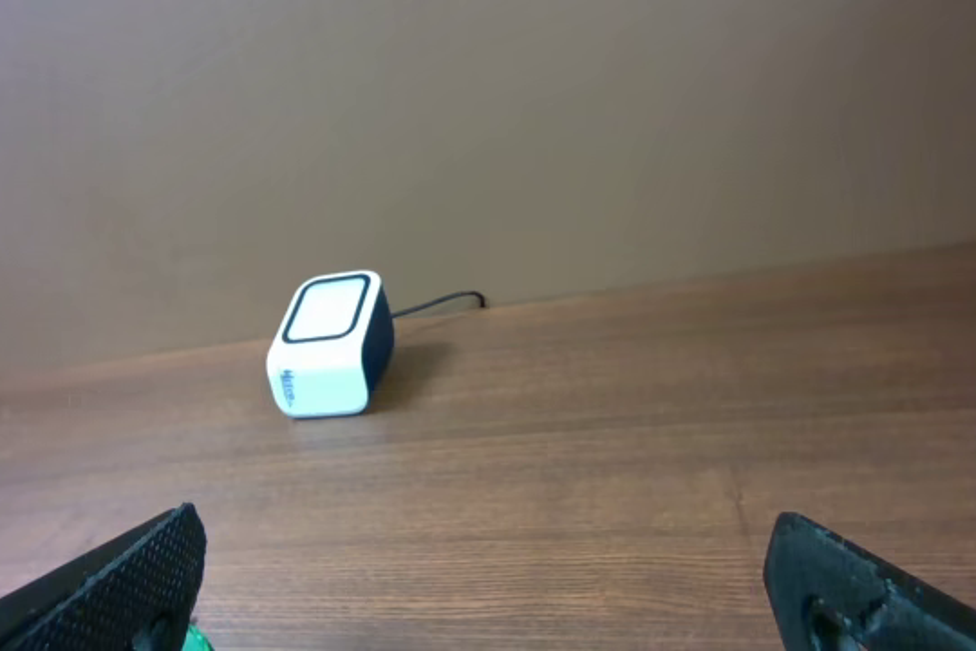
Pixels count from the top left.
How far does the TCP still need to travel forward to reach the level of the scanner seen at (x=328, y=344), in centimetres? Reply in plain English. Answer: Along the gripper's pointing direction, the scanner seen at (x=328, y=344) lies ahead of the fingertips by 36.9cm.
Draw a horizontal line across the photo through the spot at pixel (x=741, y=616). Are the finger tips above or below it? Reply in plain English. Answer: The finger tips appear above the spot at pixel (x=741, y=616) in the photo.
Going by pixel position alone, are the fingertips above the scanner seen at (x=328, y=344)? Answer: No.
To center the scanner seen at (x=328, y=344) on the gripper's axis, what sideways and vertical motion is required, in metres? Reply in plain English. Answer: The sideways and vertical offset from the gripper's axis to the scanner seen at (x=328, y=344) is 0.134m left and 0.150m down.
